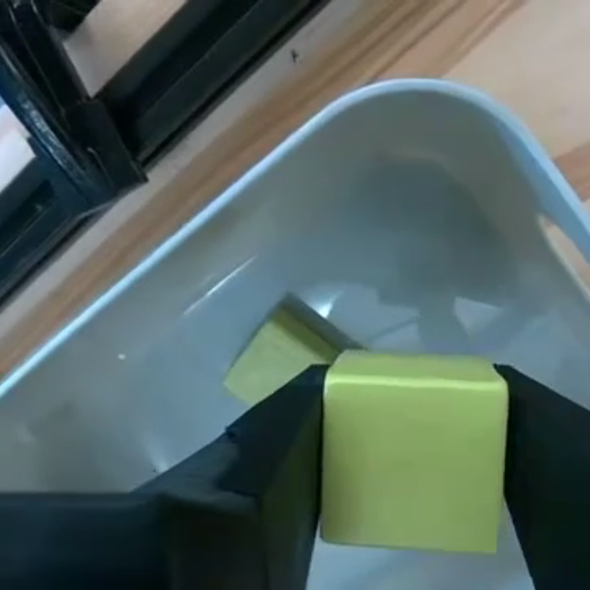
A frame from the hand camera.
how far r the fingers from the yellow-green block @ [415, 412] roughly 0.9 in
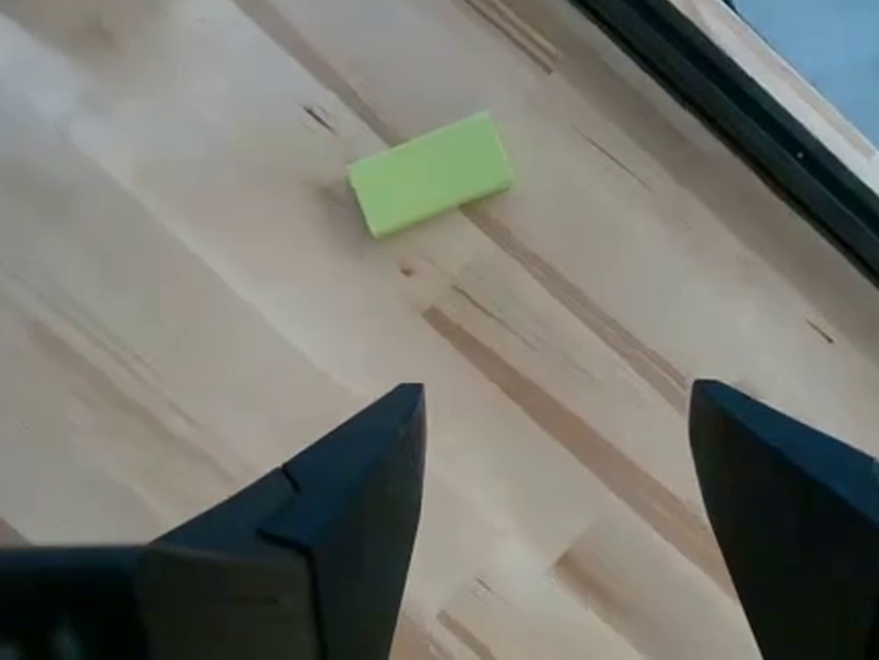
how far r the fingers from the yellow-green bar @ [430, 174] roughly 6.7 in
